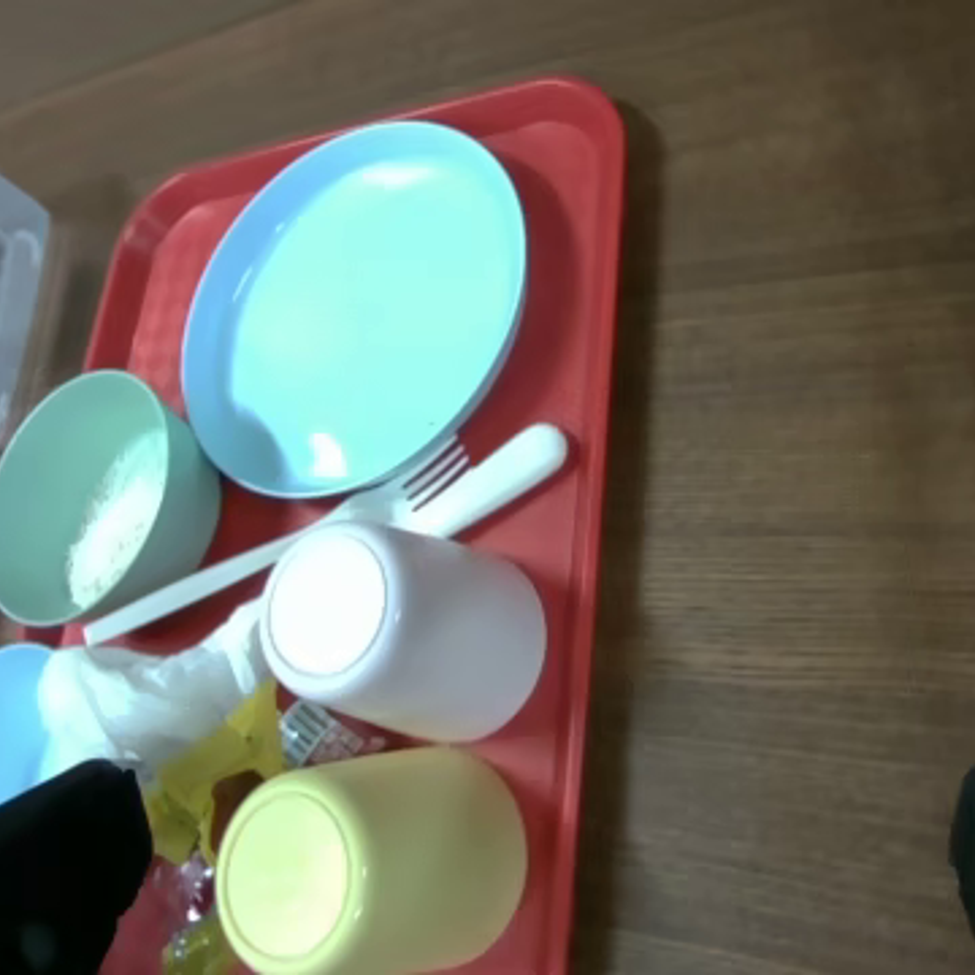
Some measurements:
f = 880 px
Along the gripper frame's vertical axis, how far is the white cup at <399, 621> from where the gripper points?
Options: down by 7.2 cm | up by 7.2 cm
down by 7.2 cm

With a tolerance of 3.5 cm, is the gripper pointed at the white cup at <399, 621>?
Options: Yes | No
No

